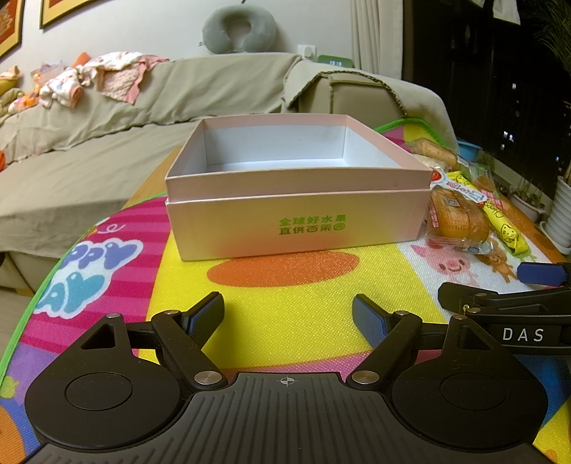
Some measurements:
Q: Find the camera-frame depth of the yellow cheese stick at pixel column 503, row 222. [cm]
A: Roughly 21.9 cm
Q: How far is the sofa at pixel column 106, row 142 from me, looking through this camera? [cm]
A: Roughly 76.1 cm
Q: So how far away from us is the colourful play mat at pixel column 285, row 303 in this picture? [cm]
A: Roughly 16.5 cm
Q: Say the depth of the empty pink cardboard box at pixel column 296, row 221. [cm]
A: Roughly 18.6 cm
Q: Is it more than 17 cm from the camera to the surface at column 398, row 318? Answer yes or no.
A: No
